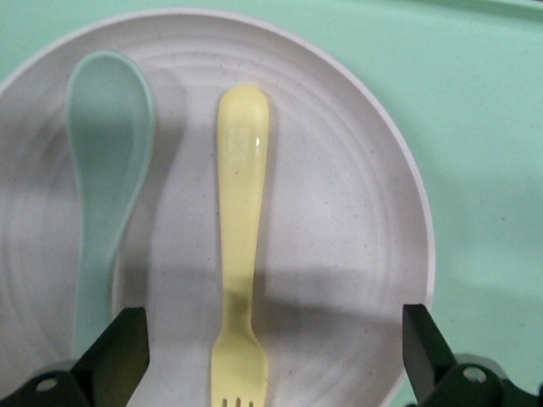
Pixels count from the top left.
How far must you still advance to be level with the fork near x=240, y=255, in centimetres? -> 2.2 cm
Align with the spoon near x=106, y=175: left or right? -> Left
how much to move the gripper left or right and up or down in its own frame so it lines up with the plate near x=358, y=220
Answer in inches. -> Right 1.4 in, up 1.1 in
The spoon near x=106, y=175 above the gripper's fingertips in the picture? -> Yes
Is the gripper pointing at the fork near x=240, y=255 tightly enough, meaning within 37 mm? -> Yes
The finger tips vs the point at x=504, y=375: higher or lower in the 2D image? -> Higher
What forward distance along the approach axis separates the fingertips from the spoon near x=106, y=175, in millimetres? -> 17 mm
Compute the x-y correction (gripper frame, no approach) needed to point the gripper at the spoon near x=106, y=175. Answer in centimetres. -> Left 6.9 cm, up 5.0 cm
